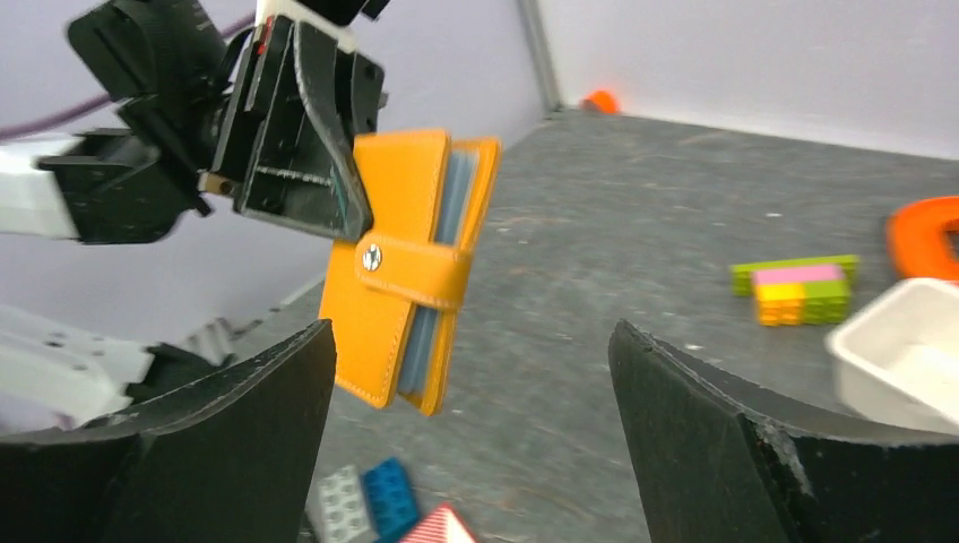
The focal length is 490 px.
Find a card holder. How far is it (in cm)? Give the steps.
Pixel: (397, 274)
Edge pixels: (372, 405), (432, 130)
Apparent size = √((432 − 372)² + (405 − 130)²) = 281 px
Actual size ≈ 10.4 cm
Depth = focal length × actual size ÷ apparent size = 490 × 10.4 ÷ 281 = 18.1 cm
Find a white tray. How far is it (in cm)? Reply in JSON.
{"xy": [893, 345], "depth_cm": 36.3}
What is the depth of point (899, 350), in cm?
36.7
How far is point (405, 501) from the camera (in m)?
0.40
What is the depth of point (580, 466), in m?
0.39
